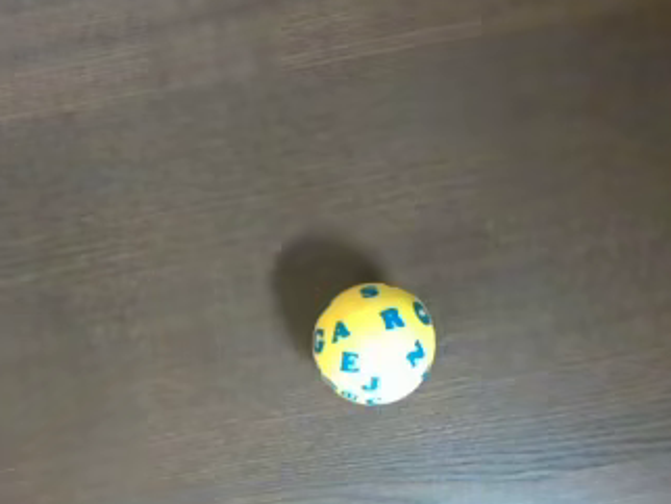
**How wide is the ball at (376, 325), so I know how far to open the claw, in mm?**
Around 63 millimetres, I'd say.

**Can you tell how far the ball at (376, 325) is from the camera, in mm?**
345 millimetres or so.

